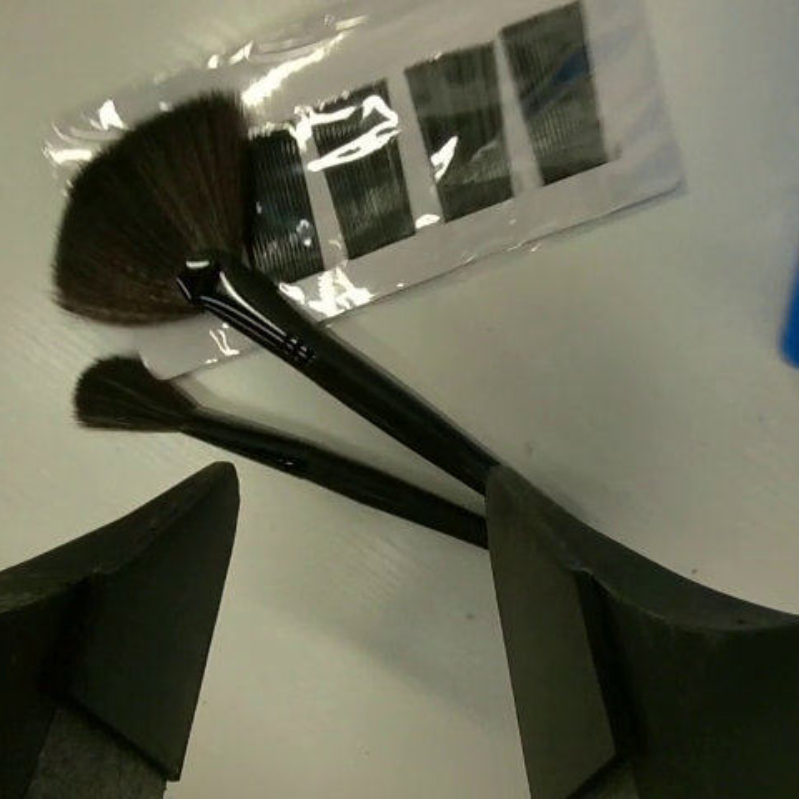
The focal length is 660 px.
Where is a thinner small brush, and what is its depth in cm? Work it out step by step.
Location: (287, 458)
Endpoints: (78, 383), (425, 489)
Size in pixels = sqrt((425 - 78)**2 + (489 - 383)**2) = 363 px
Actual size ~ 11.4 cm
Depth = focal length * actual size / size in pixels = 660 * 11.4 / 363 = 20.7 cm
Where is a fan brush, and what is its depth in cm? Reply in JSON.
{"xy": [287, 325], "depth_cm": 19.2}
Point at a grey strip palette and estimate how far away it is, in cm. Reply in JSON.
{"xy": [453, 117], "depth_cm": 18.6}
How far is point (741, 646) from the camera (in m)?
0.043
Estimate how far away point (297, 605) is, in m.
0.225
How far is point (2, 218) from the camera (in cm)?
20.0
